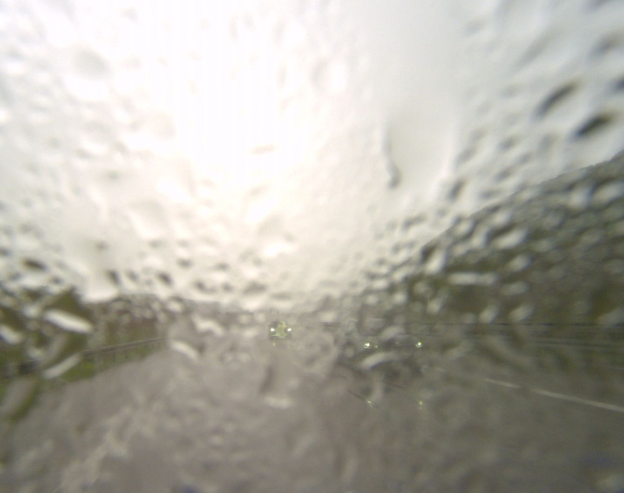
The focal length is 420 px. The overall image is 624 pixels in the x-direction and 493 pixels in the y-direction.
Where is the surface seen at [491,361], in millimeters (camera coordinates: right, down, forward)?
(7539, 5218, 19938)

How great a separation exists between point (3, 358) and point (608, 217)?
8728 cm

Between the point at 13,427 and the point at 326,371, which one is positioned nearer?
the point at 13,427

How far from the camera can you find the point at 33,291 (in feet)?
118

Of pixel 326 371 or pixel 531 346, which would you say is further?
pixel 531 346

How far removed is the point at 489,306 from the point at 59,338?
59904mm

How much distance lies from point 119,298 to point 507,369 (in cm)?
3773

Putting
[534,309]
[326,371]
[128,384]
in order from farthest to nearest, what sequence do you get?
1. [534,309]
2. [326,371]
3. [128,384]

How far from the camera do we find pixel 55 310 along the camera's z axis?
2528cm

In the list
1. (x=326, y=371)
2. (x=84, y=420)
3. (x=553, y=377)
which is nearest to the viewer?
(x=84, y=420)

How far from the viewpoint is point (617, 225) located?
7817 centimetres

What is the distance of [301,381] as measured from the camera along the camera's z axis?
1143cm

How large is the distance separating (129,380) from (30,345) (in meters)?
8.52

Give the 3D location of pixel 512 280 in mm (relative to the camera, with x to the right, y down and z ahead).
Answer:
(31945, 6776, 79736)

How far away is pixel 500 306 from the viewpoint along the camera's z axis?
64.2 m

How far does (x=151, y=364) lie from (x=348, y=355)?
307 inches

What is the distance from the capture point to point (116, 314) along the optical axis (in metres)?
37.3

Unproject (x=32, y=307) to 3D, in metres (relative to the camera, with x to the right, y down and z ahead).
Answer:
(-17.23, 3.50, 23.01)

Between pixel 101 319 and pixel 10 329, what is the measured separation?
14.8 metres

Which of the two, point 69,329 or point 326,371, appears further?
point 69,329

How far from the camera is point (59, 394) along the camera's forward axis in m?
8.82

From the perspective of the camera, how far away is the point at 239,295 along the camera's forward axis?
10.5ft

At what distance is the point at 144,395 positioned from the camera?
28.9ft
